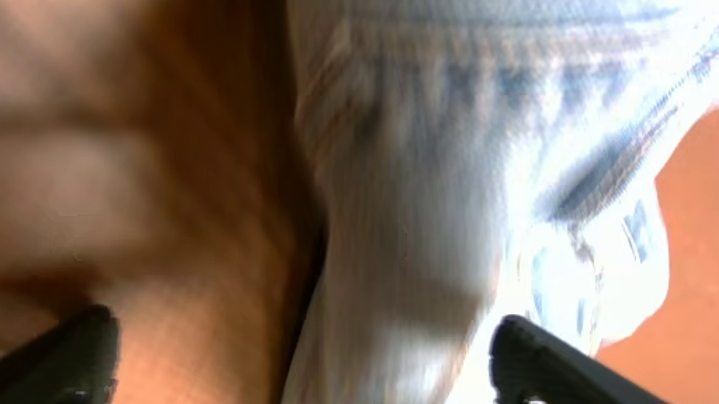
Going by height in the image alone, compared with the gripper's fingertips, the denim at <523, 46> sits higher.
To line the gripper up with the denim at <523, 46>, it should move 4.6 centimetres to the right and 5.3 centimetres up.
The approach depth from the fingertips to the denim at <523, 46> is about 2.7 centimetres.
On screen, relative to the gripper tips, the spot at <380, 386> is lower.
